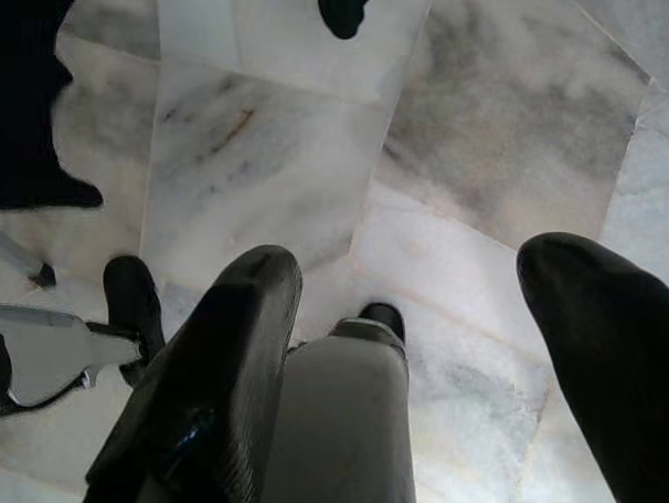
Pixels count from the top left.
Operator: I'd like the distance from the camera to the surface at column 426, row 119.
Robot: About 60 centimeters
Operator: Work out how far the surface at column 482, row 404 is from the surface at column 24, row 238.
Robot: About 69 centimeters
Operator: What is the depth value of the surface at column 24, row 238?
Robot: About 66 centimeters
Operator: Give the depth of the surface at column 254, row 144 relative to the camera.
Robot: About 63 centimeters
Operator: Can you tell if the surface at column 527, row 159 is more than 29 centimeters away from the camera? True or false?
Robot: True
